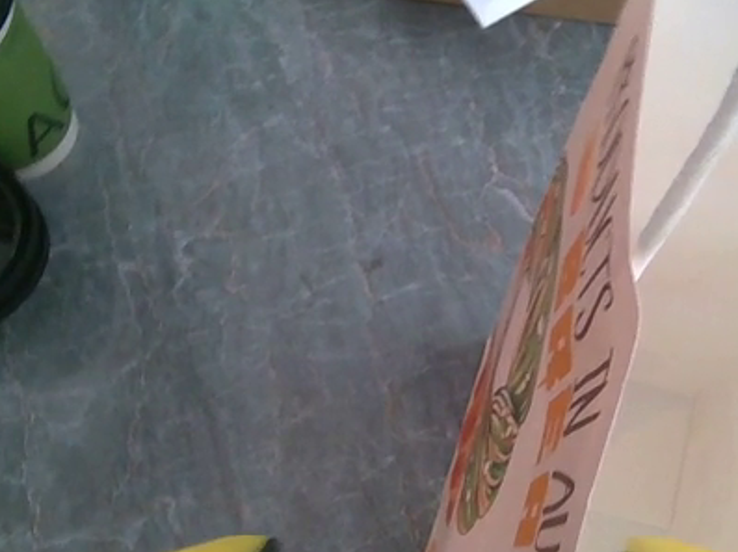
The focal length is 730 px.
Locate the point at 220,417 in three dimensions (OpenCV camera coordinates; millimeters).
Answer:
(-72, 69, 364)

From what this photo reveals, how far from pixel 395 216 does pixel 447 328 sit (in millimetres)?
69

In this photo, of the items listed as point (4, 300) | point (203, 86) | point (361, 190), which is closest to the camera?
point (4, 300)

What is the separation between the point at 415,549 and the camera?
1.104 ft

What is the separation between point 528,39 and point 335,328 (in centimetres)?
21.2

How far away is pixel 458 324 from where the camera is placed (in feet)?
1.23

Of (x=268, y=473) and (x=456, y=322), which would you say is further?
(x=456, y=322)

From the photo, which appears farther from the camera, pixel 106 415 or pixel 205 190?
pixel 205 190

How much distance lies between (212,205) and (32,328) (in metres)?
0.11

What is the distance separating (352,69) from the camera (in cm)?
43.4

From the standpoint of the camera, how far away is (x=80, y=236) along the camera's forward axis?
0.40 metres

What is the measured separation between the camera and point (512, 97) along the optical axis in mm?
423

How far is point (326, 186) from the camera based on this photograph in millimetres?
407

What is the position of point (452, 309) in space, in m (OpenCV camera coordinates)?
(0.044, 0.018, 0.379)

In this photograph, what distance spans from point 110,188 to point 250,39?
0.12 m

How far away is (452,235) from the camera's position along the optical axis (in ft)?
1.29

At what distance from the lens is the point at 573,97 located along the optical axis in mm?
422

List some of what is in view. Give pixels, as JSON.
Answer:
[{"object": "paper bag", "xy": [593, 318]}]
